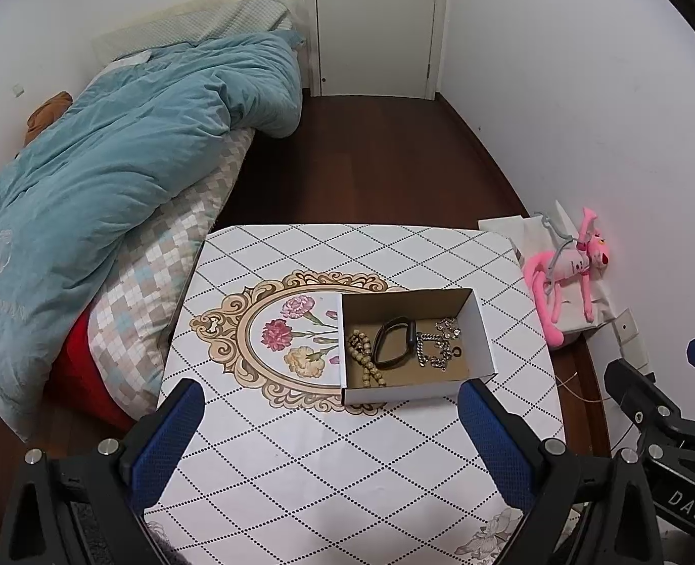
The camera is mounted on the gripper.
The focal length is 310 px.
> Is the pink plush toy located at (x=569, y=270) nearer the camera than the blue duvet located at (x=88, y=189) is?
No.
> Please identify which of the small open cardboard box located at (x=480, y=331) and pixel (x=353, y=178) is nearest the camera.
The small open cardboard box located at (x=480, y=331).
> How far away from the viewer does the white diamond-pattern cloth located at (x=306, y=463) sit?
31.7 cm.
